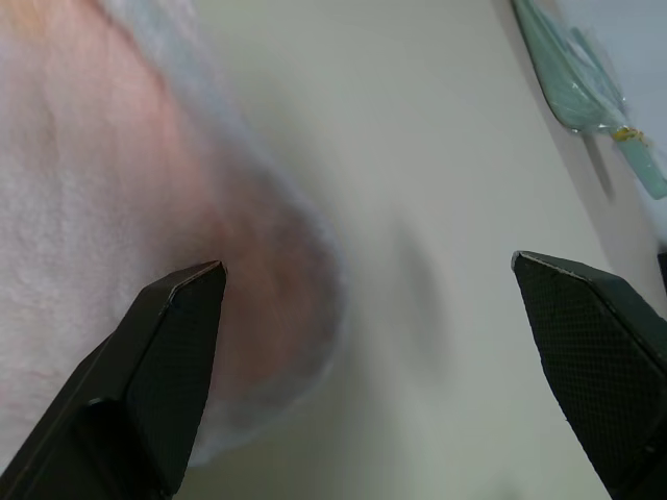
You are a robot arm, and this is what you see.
At what distance from the camera does pixel (x=159, y=347) appear?
Options: 3 cm | 6 cm
Answer: 6 cm
At what distance from the camera does pixel (x=132, y=388) appear?
Options: 15 cm | 6 cm | 9 cm
Answer: 6 cm
At what distance from the camera does pixel (x=574, y=49) appear?
Options: 84 cm | 39 cm | 180 cm
Answer: 39 cm
At what distance from the camera does pixel (x=78, y=143) appear?
Options: 9 cm | 17 cm
Answer: 9 cm
At what distance from the camera does pixel (x=85, y=64) appear?
Options: 14 cm | 10 cm | 20 cm
Answer: 10 cm
At what distance from the camera does pixel (x=406, y=323) appear?
Options: 15 cm | 8 cm | 2 cm | 4 cm
Answer: 15 cm
